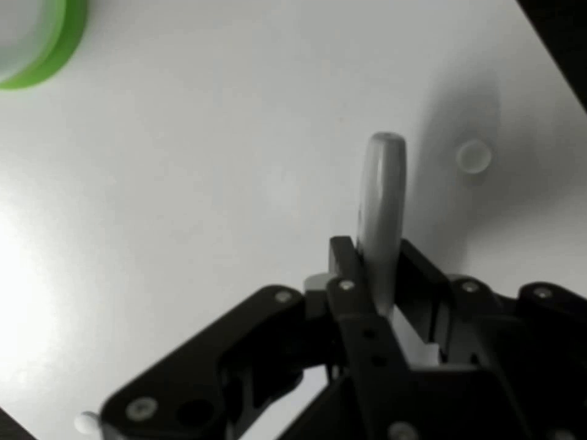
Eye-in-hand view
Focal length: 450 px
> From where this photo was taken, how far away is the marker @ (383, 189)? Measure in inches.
roughly 5.6in
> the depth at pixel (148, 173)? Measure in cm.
roughly 18.2cm
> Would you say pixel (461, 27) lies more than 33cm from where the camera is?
no
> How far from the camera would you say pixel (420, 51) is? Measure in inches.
roughly 6.1in
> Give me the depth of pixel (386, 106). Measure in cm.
roughly 16.3cm
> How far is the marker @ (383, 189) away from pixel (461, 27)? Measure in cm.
roughly 6.3cm
